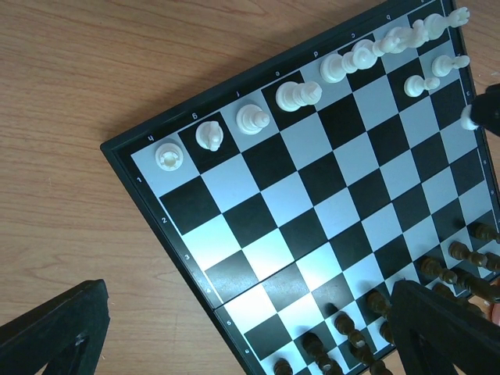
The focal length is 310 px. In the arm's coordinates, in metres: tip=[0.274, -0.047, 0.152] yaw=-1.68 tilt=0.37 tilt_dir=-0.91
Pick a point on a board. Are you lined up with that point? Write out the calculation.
Board: at (322, 208)
Where the gripper would land: (201, 208)
Error right in the image ≈ 0.092 m
Error up in the image ≈ -0.005 m
Image right, in the arm's axes = (cos(yaw), sin(yaw)) = (cos(-1.68), sin(-1.68)) = (-0.109, -0.994)
Image up, in the arm's axes = (-sin(yaw), cos(yaw)) = (0.994, -0.109)
Move = error right · image right + error up · image up = 0.092 · (-0.109, -0.994) + (-0.005) · (0.994, -0.109) = (-0.015, -0.091) m
Target = tip + move = (0.274, -0.047) + (-0.015, -0.091) = (0.259, -0.138) m
Length of the move = √((-0.015)² + (-0.091)²) = 0.092 m
Lined up (within 0.02 m)? 0.092 ≥ 0.02, so no
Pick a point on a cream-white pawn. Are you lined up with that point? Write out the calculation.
Cream-white pawn: at (443, 64)
Where the gripper would land: (201, 208)
Error right in the image ≈ 0.185 m
Error up in the image ≈ 0.104 m
Image right, in the arm's axes = (cos(yaw), sin(yaw)) = (cos(-1.68), sin(-1.68)) = (-0.109, -0.994)
Image up, in the arm's axes = (-sin(yaw), cos(yaw)) = (0.994, -0.109)
Move = error right · image right + error up · image up = 0.185 · (-0.109, -0.994) + 0.104 · (0.994, -0.109) = (0.083, -0.195) m
Target = tip + move = (0.274, -0.047) + (0.083, -0.195) = (0.357, -0.242) m
Length of the move = √(0.083² + (-0.195)²) = 0.212 m
Lined up (within 0.02 m)? 0.212 ≥ 0.02, so no
